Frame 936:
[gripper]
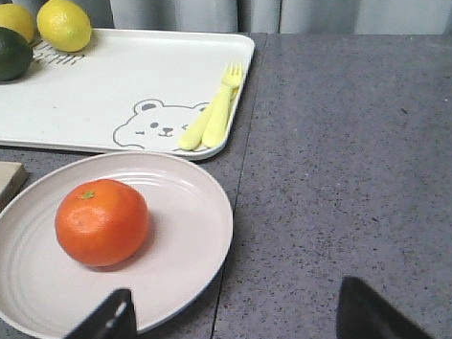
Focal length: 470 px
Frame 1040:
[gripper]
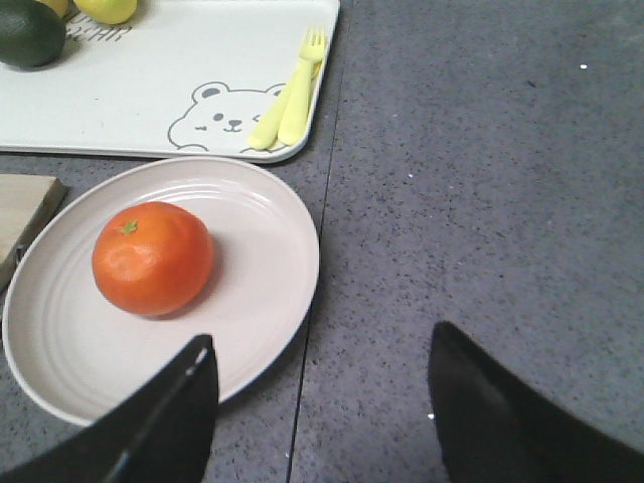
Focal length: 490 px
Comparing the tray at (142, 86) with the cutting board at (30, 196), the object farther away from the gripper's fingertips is the tray.
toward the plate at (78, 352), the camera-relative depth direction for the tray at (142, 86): closer
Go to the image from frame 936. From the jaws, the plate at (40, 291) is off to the left as seen in the photo.
